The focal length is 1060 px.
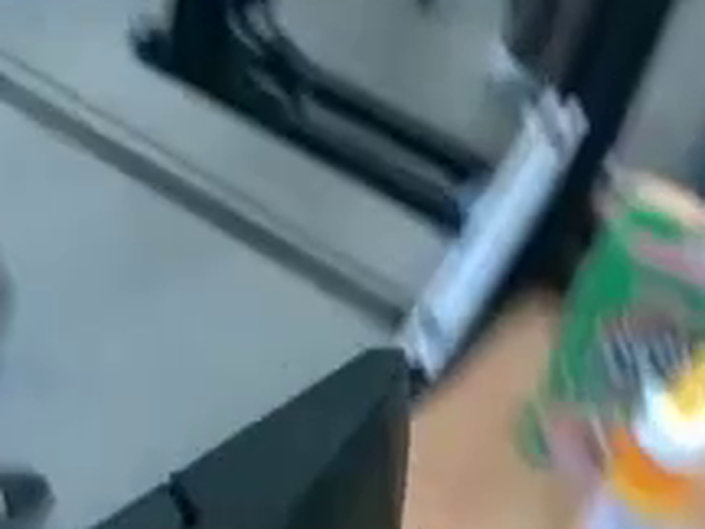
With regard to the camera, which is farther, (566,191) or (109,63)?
(109,63)

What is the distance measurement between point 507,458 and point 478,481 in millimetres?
22

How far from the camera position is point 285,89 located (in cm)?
66.0

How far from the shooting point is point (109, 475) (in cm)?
151.3

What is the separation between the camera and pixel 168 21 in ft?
2.186

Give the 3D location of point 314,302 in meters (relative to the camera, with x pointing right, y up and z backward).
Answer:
(-0.057, -0.064, -1.893)

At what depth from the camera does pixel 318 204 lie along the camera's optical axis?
2.141 meters

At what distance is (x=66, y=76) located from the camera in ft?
7.652

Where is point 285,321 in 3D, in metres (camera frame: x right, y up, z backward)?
(-0.103, -0.095, -1.837)

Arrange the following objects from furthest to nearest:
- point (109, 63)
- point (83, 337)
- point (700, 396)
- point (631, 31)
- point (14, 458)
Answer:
1. point (109, 63)
2. point (83, 337)
3. point (14, 458)
4. point (631, 31)
5. point (700, 396)

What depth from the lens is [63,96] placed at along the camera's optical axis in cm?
226.8

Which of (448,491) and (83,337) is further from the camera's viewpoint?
(83,337)

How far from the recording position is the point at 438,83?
8.897 ft

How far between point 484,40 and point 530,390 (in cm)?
259.4

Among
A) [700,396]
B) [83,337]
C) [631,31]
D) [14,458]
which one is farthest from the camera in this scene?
[83,337]

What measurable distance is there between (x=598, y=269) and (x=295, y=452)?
0.358 m

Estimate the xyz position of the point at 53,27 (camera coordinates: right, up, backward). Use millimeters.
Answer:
(-649, 530, -2497)

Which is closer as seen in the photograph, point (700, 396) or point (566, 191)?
point (700, 396)

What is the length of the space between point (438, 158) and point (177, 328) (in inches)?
46.65

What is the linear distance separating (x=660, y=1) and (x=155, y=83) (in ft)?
6.570

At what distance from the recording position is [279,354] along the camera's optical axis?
5.805 ft

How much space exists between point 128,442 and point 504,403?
113.9 cm

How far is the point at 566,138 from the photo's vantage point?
1.740 ft
